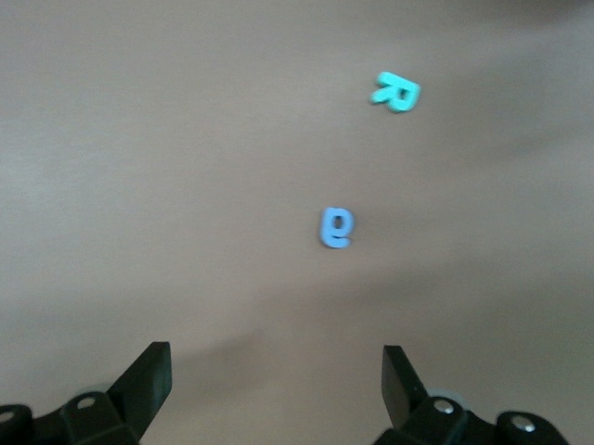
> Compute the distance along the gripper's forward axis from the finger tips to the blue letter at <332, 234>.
5.5 in
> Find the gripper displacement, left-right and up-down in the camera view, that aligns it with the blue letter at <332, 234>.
right 1.5 in and up 1.7 in
